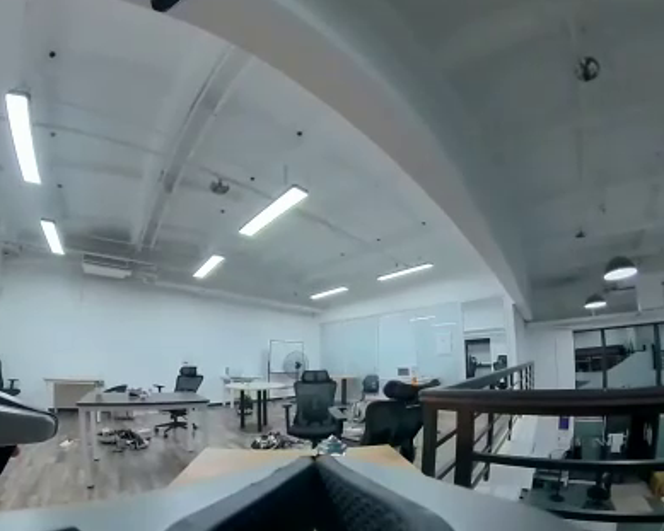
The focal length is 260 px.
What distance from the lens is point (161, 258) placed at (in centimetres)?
467.1

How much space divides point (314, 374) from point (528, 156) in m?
3.811

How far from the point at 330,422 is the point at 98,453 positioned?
2830 millimetres

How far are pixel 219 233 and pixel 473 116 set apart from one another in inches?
166.43

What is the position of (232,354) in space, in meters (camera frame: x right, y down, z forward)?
(-2.197, 1.891, 5.162)

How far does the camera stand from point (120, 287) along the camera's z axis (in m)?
4.344

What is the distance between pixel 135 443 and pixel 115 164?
3551mm

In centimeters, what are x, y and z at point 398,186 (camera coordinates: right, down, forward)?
(95.4, -115.5, 374.1)

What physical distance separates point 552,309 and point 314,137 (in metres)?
6.660

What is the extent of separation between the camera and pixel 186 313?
4.943 meters

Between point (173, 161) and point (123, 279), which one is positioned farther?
point (123, 279)

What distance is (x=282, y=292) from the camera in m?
6.029

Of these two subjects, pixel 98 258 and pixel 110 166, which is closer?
pixel 110 166

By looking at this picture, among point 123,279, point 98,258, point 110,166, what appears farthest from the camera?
point 123,279

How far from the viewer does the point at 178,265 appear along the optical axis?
4829 millimetres

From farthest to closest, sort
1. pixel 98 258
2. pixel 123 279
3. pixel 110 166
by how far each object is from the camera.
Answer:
pixel 123 279 → pixel 98 258 → pixel 110 166

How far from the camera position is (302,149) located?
305.8 centimetres

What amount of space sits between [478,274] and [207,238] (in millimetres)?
5422

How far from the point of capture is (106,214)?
344.7cm

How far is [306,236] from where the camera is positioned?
497.6 cm

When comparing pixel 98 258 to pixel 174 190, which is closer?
pixel 174 190

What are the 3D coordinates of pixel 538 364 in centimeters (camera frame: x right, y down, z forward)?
(545.5, 227.5, 534.5)

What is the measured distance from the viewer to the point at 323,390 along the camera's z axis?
267.0cm
